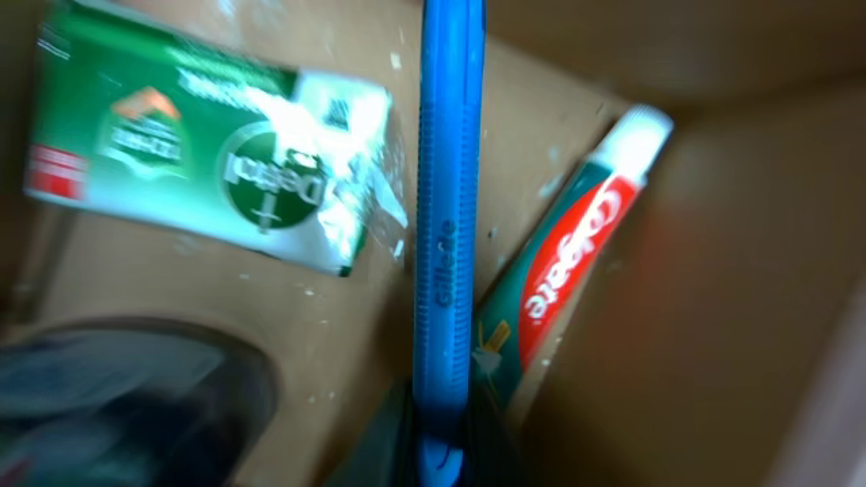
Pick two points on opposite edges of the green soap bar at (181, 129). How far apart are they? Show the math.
True size ≈ 8.6 cm
Edge pixels: (40, 93), (372, 178)
Size in pixels = √((372 - 40)² + (178 - 93)²) = 343 px
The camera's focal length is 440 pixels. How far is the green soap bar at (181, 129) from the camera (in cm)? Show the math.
Distance from the camera = focal length × true size / size in pixels = 440 × 8.6 / 343 = 11.0 cm
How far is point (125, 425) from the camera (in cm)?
9.6
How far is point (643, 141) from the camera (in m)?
0.145
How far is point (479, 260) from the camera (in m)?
0.158
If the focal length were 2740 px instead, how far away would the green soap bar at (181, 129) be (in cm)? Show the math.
Distance from the camera = focal length × true size / size in pixels = 2740 × 8.6 / 343 = 68.7 cm
